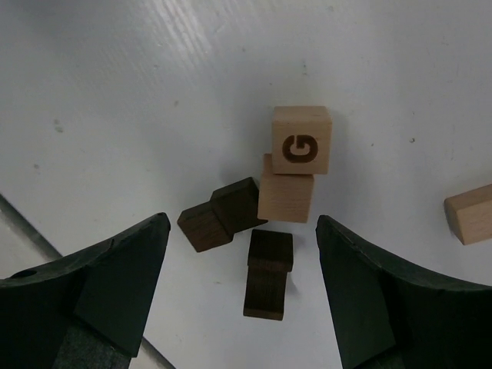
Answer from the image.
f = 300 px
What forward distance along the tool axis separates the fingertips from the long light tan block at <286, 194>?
2.3 centimetres.
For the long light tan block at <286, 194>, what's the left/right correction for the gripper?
Right by 2.4 centimetres.
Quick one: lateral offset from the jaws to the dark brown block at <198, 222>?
Left by 3.1 centimetres.
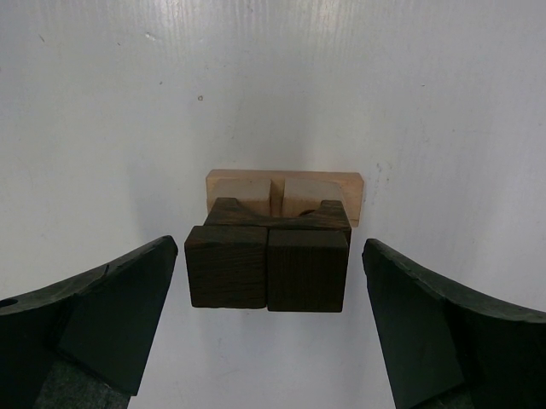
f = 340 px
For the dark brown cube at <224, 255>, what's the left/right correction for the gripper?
Left by 1.4 centimetres.
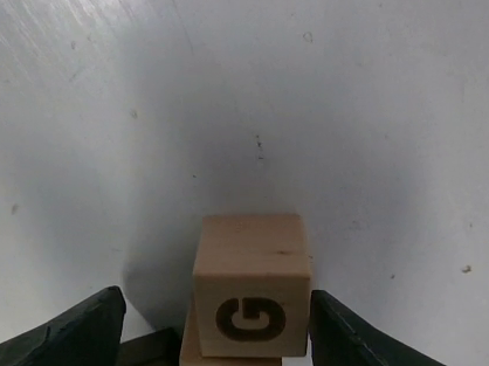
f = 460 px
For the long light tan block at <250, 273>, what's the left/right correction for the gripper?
Right by 1.0 centimetres.
